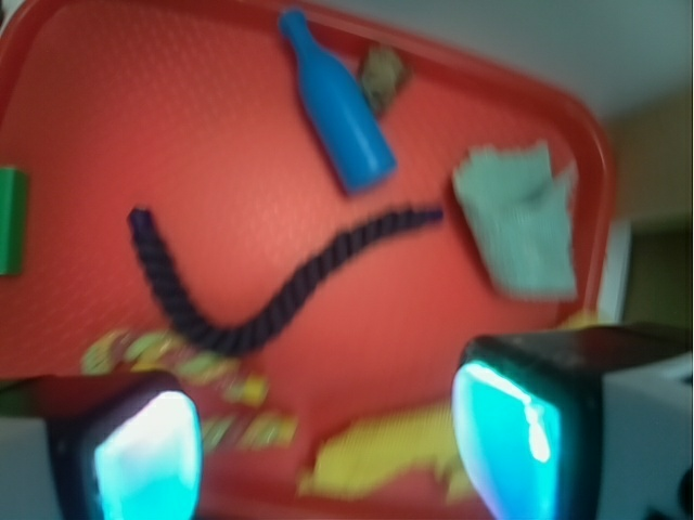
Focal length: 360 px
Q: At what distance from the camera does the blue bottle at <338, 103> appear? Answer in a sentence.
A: The camera is separated from the blue bottle at <338, 103> by 193mm.
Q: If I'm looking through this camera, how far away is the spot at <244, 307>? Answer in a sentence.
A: In this image, the depth of the spot at <244, 307> is roughly 207mm.
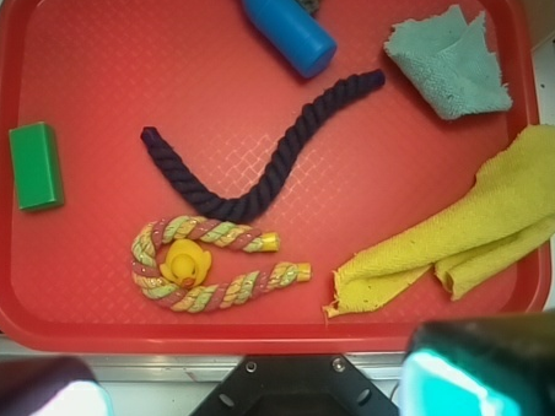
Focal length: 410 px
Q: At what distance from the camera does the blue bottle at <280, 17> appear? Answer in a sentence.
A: The camera is separated from the blue bottle at <280, 17> by 289mm.
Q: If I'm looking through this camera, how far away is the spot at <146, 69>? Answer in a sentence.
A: In this image, the depth of the spot at <146, 69> is roughly 304mm.
